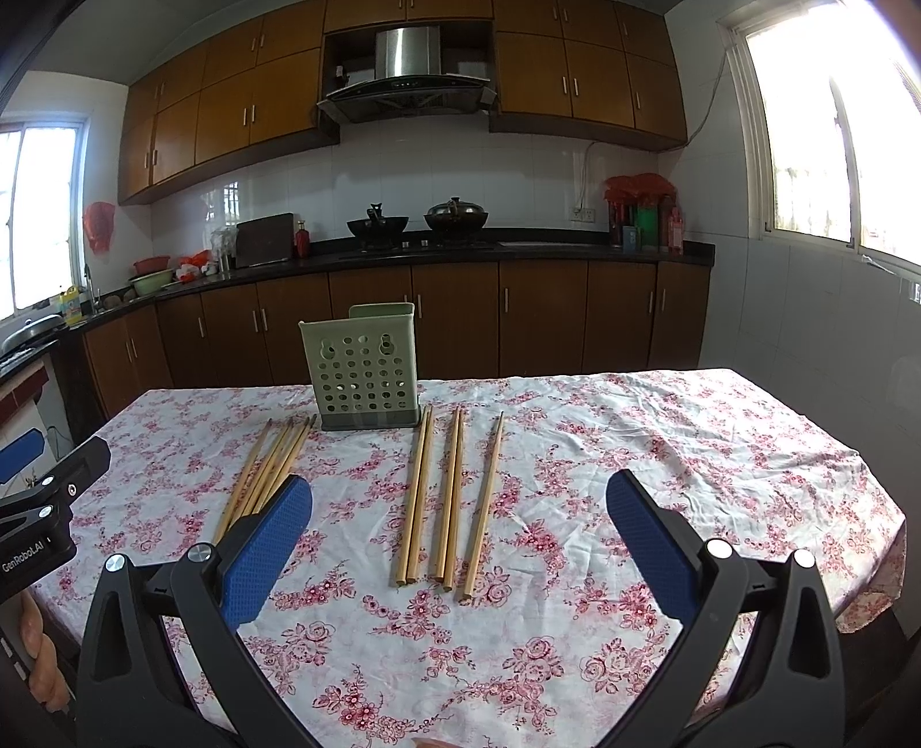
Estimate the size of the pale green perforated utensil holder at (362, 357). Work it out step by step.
True span ≈ 15.5 cm
Opposite edges: (356, 305), (362, 428)
Apparent span = √((362 - 356)² + (428 - 305)²) = 123 px
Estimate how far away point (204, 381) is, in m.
1.623
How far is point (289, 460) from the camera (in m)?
0.358
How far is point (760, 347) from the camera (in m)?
1.198
